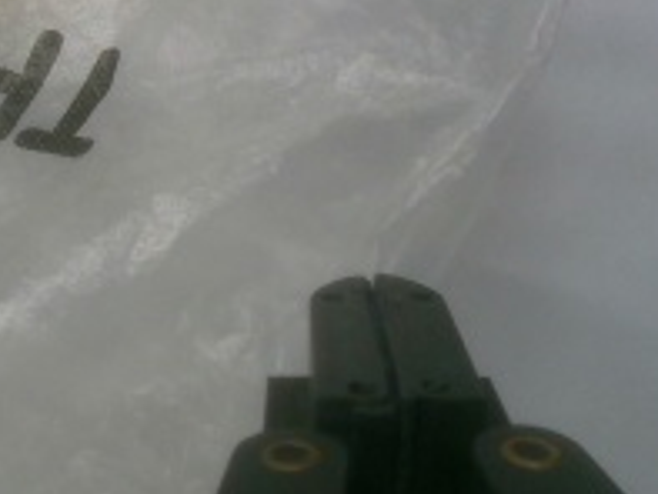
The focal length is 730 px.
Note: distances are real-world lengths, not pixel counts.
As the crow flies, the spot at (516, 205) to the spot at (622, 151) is 0.9 inches.
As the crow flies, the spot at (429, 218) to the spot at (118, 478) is 3.0 inches.
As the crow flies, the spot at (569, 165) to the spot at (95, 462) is 4.2 inches.
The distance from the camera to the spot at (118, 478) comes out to 4.8 inches.
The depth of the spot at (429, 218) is 5.6 inches.
